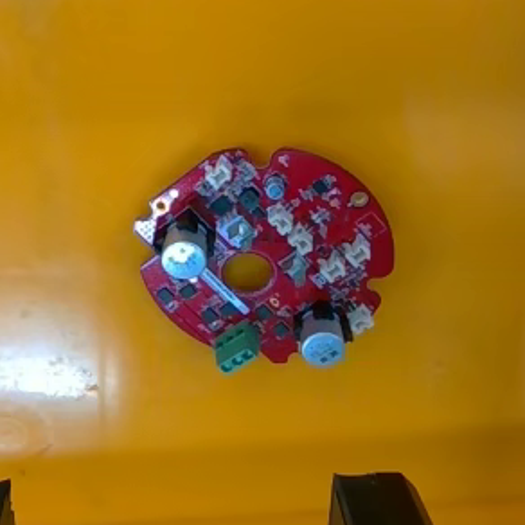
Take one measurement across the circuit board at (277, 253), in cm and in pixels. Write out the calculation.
Real size: about 8.6 cm
Opposite edges: (143, 219), (373, 278)
Size in the image = sqrt((373 - 143)^2 + (278 - 219)^2) = 237 px
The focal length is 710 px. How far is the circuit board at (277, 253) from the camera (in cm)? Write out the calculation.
Distance from the camera = focal length * real size / size in the image = 710 * 8.6 / 237 = 25.8 cm
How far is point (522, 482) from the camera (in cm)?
31.5
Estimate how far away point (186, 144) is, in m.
0.25
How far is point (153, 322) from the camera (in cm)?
27.7
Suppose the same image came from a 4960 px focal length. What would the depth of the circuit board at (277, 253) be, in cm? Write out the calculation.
Distance from the camera = focal length * real size / size in the image = 4960 * 8.6 / 237 = 180.0 cm
